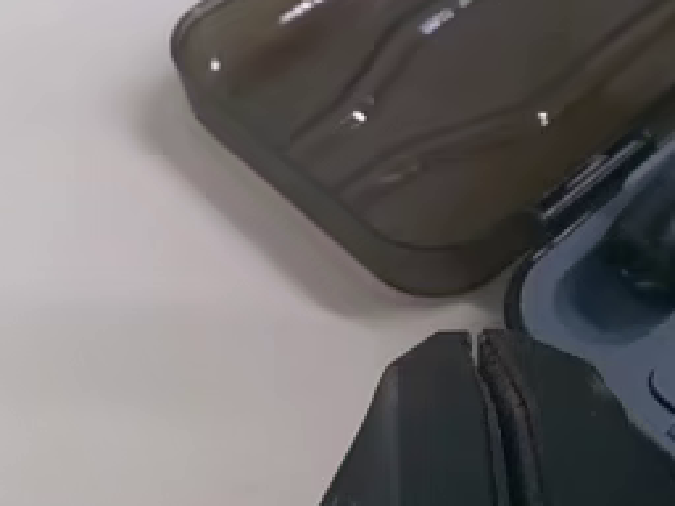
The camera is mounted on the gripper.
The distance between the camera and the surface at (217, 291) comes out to 18.0 cm.
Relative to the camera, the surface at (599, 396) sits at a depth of 7.9 cm.
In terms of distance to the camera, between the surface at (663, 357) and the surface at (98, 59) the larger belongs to the surface at (98, 59).
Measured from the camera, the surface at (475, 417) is 7.6 cm away.
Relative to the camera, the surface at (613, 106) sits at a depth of 18.9 cm.
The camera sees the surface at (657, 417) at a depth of 13.9 cm.
